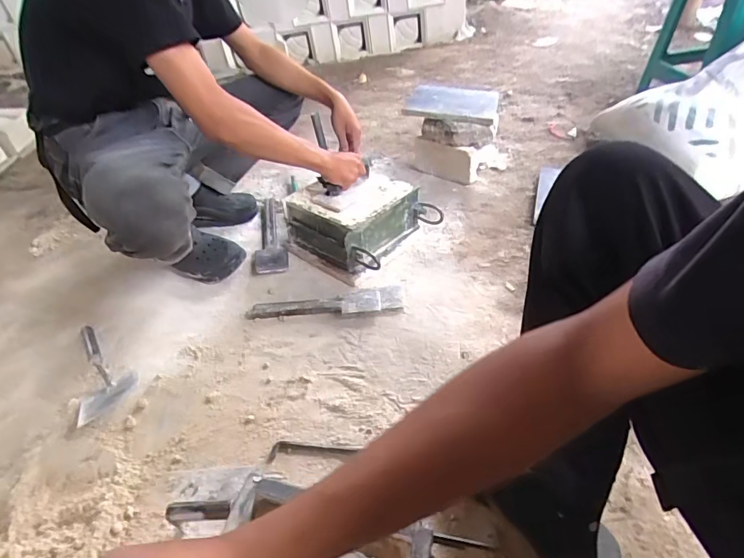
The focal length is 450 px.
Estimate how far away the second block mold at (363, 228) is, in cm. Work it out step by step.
Opposite edges: (285, 218), (443, 218)
True size parallel to the image plane ≈ 37.5 cm
Apparent size = 443 - 285 = 158 px
Depth = focal length * true size / apparent size = 450 * 37.5 / 158 = 106.8 cm
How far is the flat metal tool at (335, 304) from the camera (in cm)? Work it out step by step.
Opposite edges: (246, 315), (404, 296)
True size parallel to the image plane ≈ 33.2 cm
Apparent size = sqrt((404 - 246)^2 + (315 - 296)^2) = 159 px
Depth = focal length * true size / apparent size = 450 * 33.2 / 159 = 94.0 cm
